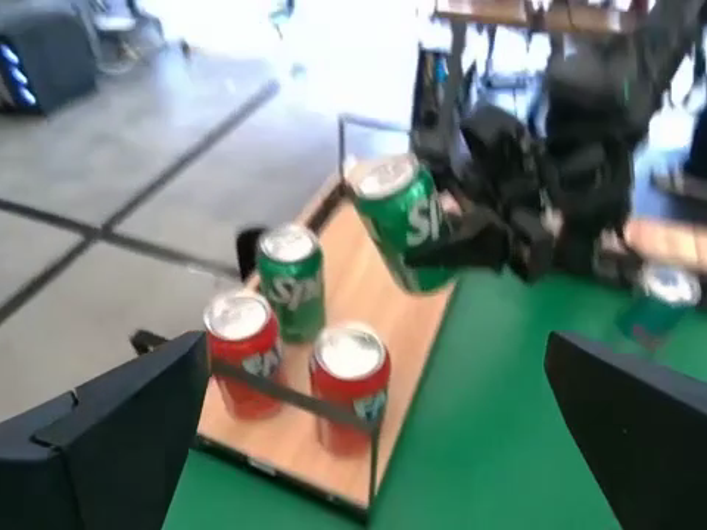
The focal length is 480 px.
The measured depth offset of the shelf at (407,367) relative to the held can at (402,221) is 124 mm.
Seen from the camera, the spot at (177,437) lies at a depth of 89 mm.
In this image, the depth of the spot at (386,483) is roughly 473 mm.
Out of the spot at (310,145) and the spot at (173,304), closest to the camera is the spot at (173,304).
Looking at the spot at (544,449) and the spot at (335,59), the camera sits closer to the spot at (544,449).
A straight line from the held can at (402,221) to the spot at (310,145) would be 2478 mm long.
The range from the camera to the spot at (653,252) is 710 mm.
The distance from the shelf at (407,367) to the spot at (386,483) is 118 mm.
